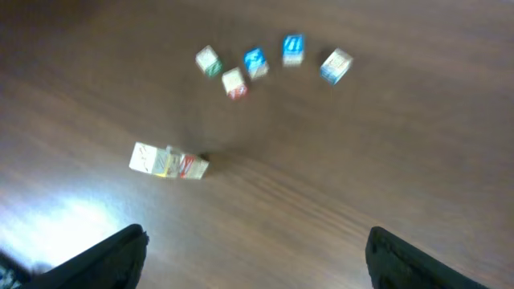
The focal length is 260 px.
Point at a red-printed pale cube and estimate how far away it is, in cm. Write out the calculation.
Location: (233, 79)
Edge pixels: (229, 71), (239, 97)
Size in the image = sqrt((239 - 229)**2 + (97 - 71)**2) = 28 px
Real size ~ 4.7 cm
Distance from the camera = focal length * real size / size in the image = 260 * 4.7 / 28 = 43.6 cm
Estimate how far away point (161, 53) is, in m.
0.507
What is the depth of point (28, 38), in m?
0.589
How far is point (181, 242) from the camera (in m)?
0.428
